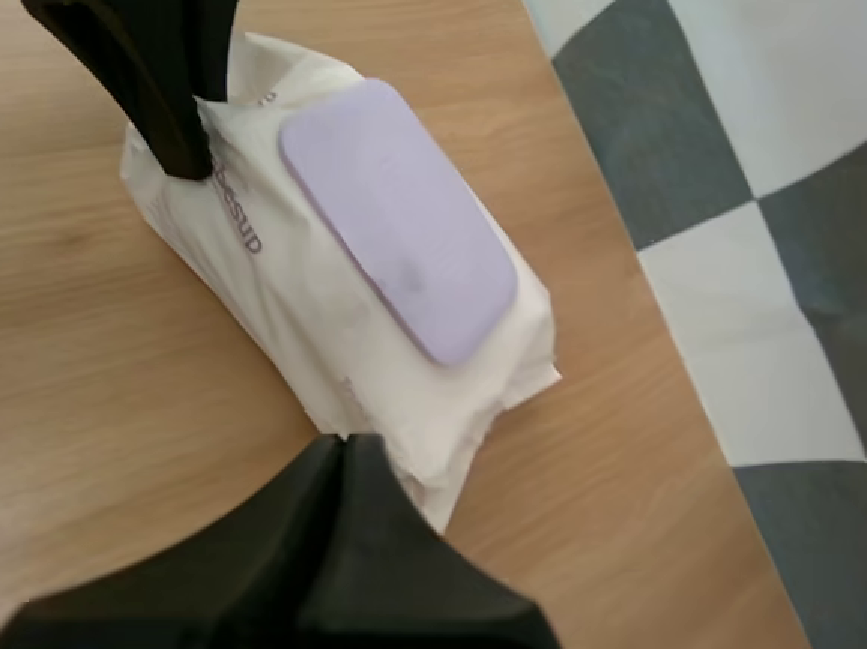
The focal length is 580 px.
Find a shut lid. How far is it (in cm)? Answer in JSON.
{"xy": [400, 217], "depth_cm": 22.3}
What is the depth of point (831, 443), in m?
0.323
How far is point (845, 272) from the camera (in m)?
0.293
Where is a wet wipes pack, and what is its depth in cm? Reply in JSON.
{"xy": [257, 290], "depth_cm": 22.4}
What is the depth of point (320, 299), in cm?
21.0
